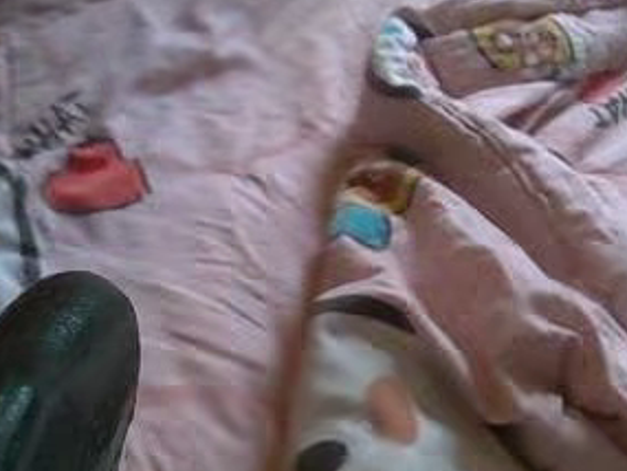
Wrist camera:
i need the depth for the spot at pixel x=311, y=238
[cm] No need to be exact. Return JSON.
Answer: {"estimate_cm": 53}
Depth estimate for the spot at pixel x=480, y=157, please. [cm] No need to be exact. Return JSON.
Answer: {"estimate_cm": 49}
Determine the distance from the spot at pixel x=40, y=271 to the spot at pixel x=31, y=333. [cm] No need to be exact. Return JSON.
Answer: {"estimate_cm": 43}
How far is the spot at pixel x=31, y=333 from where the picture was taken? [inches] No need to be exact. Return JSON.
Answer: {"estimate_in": 3}
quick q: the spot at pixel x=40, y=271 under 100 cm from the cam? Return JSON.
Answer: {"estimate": true}
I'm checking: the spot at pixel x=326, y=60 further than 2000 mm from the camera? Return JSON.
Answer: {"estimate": false}
